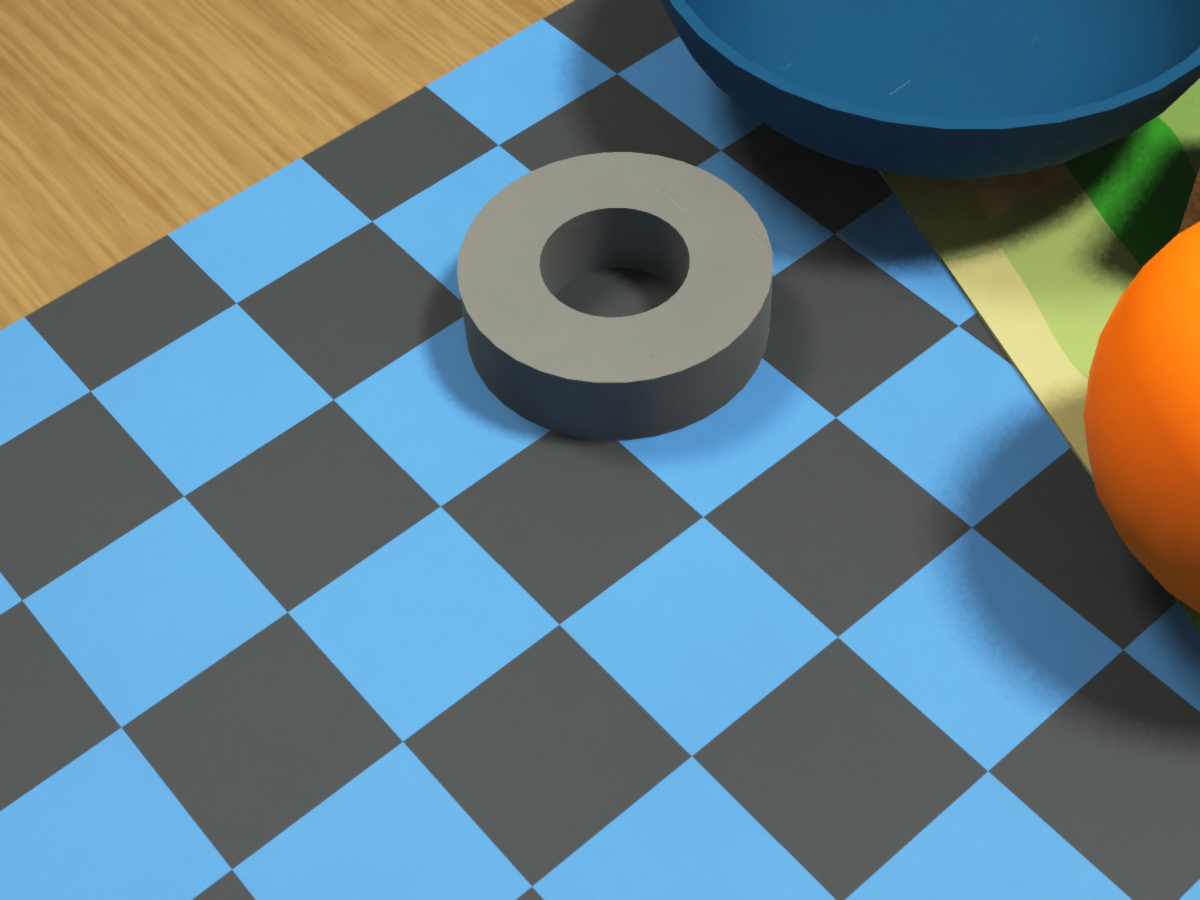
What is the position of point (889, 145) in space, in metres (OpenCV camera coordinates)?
(0.061, -0.064, 0.363)

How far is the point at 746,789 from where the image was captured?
1.026 feet

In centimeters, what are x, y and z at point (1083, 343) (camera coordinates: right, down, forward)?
(10.4, -2.3, 37.2)

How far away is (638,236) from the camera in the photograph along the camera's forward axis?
1.257 feet

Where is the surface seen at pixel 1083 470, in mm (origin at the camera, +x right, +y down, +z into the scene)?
(99, 4, 353)

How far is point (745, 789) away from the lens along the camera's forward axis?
0.31 metres

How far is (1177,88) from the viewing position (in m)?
0.37

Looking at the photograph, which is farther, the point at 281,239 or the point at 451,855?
the point at 281,239

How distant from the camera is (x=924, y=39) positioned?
42.8cm

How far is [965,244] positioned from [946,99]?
0.146 feet

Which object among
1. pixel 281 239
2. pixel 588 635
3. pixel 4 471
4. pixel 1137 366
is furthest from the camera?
pixel 281 239

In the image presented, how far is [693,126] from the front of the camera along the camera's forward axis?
1.377 ft

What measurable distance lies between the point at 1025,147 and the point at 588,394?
10.5 centimetres

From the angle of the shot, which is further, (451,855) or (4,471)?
(4,471)

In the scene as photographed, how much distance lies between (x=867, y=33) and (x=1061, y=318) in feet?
0.32

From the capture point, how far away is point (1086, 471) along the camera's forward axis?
0.35m

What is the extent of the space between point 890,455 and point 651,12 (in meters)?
0.15

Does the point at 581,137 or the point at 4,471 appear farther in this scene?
the point at 581,137

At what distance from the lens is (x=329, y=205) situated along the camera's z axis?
1.339 ft

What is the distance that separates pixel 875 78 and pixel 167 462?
19.2 cm

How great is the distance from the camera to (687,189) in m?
0.38

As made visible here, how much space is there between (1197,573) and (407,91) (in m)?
1.59

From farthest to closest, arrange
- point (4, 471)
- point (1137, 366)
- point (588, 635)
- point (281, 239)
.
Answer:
point (281, 239) → point (4, 471) → point (588, 635) → point (1137, 366)
